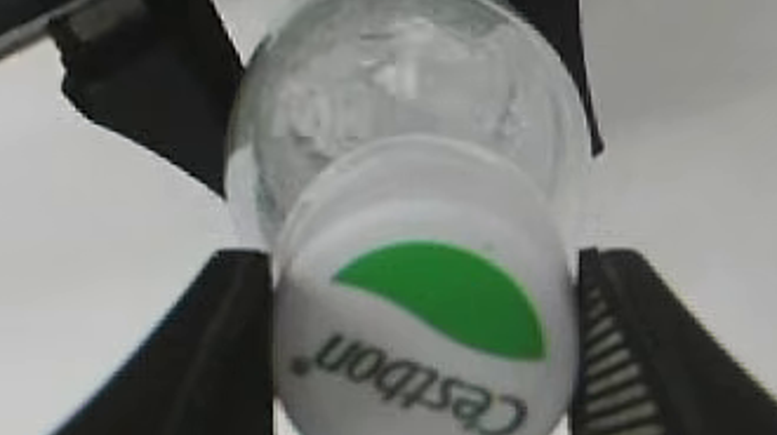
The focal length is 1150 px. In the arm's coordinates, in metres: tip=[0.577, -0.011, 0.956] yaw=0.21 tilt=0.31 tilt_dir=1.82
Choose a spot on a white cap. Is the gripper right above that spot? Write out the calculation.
White cap: pixel (420, 360)
Where the gripper would land: (428, 336)
Offset right in the image: about -0.001 m
Offset up in the image: about -0.001 m
Image right, in the arm's axes = (cos(yaw), sin(yaw)) = (cos(0.21), sin(0.21)) = (0.978, 0.208)
Image up, in the arm's axes = (-sin(yaw), cos(yaw)) = (-0.208, 0.978)
Move = offset right * image right + offset up * image up = -0.001 * (0.978, 0.208) + (-0.001) * (-0.208, 0.978) = (-0.001, -0.001) m
Target = tip + move = (0.577, -0.011) + (-0.001, -0.001) = (0.576, -0.012) m
Length of the move = sqrt((-0.001)^2 + (-0.001)^2) = 0.001 m
Lined up (within 0.02 m)? 0.001 < 0.02, so yes
